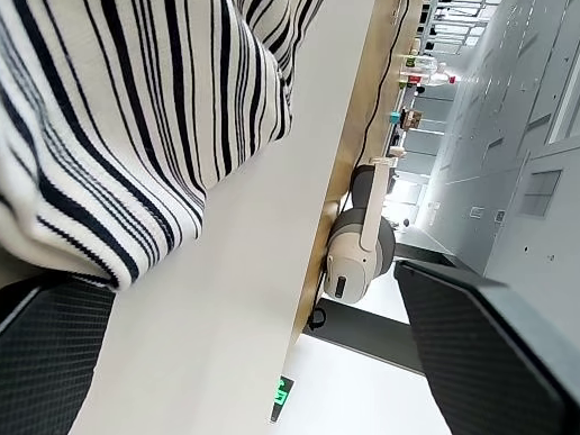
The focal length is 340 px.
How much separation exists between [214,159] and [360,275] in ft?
1.453

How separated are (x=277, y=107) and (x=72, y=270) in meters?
0.126

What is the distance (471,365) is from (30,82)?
105 millimetres

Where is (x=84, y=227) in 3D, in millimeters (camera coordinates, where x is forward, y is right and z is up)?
(76, -48, -2)

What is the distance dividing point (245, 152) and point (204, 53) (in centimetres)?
5.3

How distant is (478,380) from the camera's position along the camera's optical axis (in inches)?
2.61

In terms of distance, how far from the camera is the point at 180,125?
0.118m

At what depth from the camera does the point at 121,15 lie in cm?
8.6

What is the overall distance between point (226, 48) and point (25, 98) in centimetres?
7.2

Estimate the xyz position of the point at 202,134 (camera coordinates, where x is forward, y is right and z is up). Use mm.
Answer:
(130, -33, 31)

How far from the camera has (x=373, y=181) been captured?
0.602m

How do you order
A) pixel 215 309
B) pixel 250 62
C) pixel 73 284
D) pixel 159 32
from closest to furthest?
pixel 73 284 < pixel 159 32 < pixel 250 62 < pixel 215 309

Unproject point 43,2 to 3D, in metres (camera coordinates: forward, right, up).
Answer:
(0.069, -0.050, 0.043)

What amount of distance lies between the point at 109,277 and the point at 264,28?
0.125 m

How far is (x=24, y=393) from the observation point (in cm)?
5.6

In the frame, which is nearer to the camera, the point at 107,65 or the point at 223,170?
the point at 107,65

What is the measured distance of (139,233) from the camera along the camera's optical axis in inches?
3.66

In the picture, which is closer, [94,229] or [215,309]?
[94,229]

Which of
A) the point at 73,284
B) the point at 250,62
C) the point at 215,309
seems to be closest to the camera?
the point at 73,284

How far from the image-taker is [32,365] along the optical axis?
0.058 metres

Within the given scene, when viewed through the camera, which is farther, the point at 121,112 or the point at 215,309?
the point at 215,309

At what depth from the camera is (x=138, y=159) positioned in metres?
0.102

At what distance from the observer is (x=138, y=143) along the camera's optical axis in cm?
10.1
